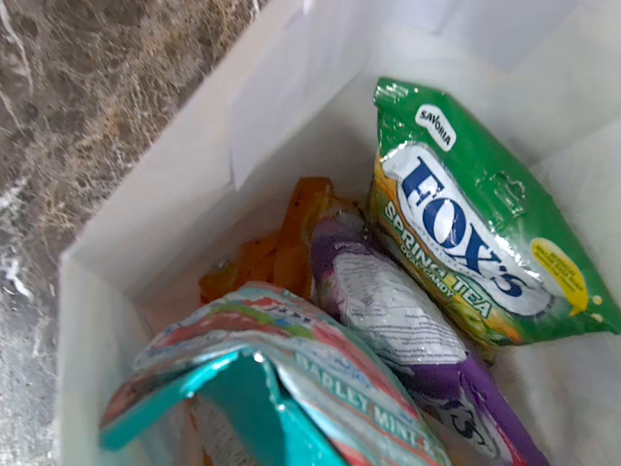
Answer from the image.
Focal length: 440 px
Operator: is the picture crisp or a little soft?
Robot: a little soft
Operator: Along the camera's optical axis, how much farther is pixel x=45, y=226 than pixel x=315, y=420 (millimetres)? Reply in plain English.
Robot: The camera's distance to pixel x=45, y=226 is greater than its distance to pixel x=315, y=420 by 238 millimetres.
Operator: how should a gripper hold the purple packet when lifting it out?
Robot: gently, without tearing the wrapper
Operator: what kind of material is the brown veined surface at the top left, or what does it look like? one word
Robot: marble
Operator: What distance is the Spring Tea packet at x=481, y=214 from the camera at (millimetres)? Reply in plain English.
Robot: The distance from the camera to the Spring Tea packet at x=481, y=214 is 163 millimetres.
